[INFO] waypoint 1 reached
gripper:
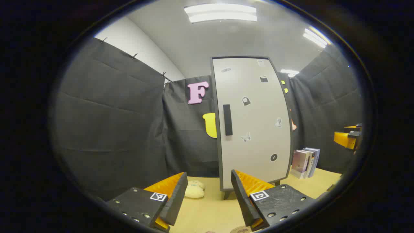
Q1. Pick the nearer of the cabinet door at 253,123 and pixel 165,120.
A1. The cabinet door at 253,123

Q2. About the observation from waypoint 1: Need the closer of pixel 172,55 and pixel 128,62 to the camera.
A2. Pixel 128,62

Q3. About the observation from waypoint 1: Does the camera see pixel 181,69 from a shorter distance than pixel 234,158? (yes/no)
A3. No

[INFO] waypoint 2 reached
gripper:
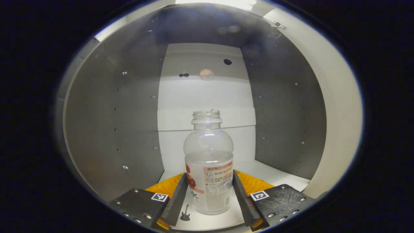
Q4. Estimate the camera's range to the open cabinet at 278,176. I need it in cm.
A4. 20.6 cm

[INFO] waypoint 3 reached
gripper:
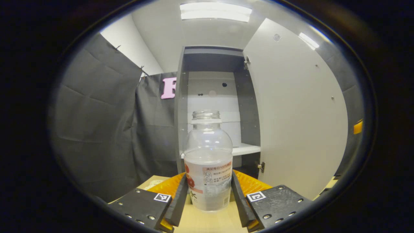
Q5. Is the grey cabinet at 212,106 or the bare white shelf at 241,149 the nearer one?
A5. The bare white shelf

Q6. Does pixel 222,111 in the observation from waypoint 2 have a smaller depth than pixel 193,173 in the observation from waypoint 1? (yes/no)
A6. Yes

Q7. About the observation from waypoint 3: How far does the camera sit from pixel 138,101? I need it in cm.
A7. 108.0 cm

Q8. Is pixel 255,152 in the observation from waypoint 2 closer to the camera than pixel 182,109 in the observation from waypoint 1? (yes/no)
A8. Yes

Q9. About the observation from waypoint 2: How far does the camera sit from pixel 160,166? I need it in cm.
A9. 27.1 cm

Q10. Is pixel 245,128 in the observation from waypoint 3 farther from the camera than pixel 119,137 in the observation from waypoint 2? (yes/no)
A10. Yes

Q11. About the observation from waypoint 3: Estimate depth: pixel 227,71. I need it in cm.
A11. 78.0 cm

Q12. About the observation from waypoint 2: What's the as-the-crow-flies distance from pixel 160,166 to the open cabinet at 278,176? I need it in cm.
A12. 36.7 cm

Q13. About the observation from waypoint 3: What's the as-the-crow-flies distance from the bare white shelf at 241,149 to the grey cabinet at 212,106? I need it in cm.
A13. 40.6 cm

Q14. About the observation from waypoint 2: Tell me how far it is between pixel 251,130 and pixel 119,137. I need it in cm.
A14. 41.0 cm

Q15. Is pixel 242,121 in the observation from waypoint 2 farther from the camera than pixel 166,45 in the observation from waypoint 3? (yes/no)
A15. No

